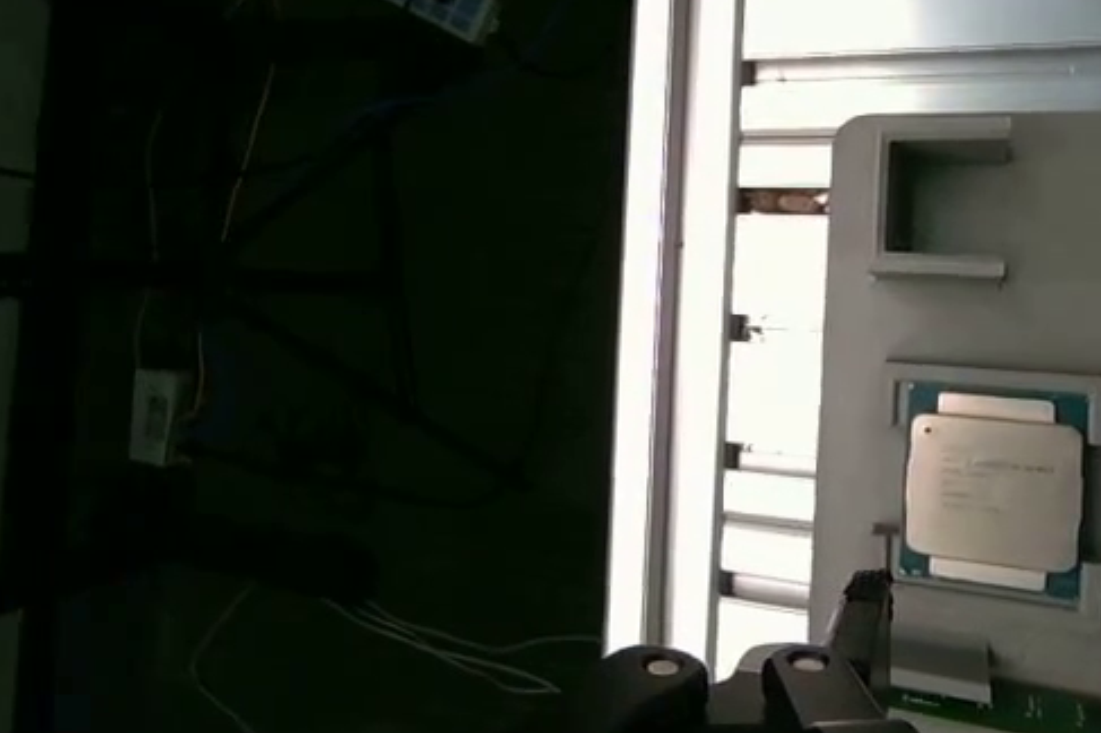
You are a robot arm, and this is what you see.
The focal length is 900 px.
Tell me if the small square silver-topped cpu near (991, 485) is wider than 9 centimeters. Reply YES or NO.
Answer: NO
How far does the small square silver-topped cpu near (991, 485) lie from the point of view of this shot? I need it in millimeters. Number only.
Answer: 239
